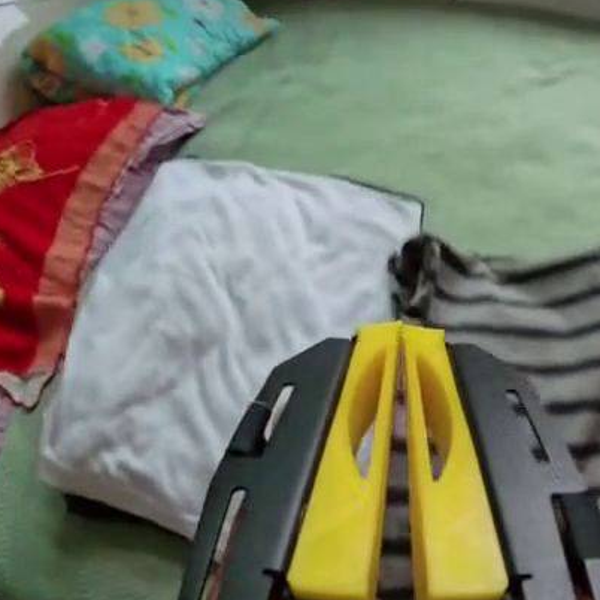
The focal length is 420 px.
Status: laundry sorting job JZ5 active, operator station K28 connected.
Input: Which one's nearer, the spot at (x=467, y=220) or the bed at pixel (x=561, y=133)?
Output: the spot at (x=467, y=220)
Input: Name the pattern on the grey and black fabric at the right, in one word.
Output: Stripes
Input: Depth comparison between the spot at (x=484, y=96) and the spot at (x=515, y=247): which is farther?
Output: the spot at (x=484, y=96)
Input: What's the depth to the striped t-shirt at pixel (x=576, y=432), in metres?
Output: approximately 0.332 meters
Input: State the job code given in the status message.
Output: The job code is JZ5.
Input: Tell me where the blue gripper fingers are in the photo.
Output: The gripper fingers are yellow, not blue, and they are at the bottom of the photo, right of centre.
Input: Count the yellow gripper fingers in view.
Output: There are two yellow gripper fingers in view.
